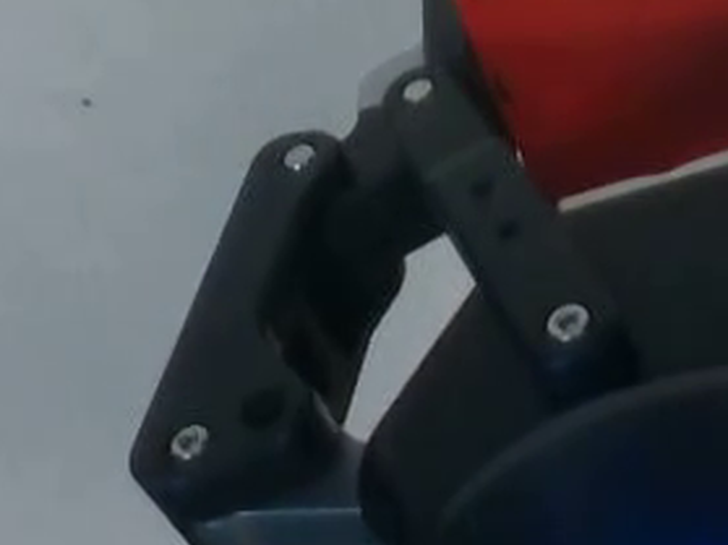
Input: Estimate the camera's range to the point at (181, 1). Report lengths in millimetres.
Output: 424 millimetres
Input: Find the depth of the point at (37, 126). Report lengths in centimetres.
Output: 45.3 centimetres
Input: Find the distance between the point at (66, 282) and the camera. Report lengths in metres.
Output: 0.492 metres
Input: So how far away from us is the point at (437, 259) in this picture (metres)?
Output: 0.482 metres
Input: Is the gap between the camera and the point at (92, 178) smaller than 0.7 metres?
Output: Yes
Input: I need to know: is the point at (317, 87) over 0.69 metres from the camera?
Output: No
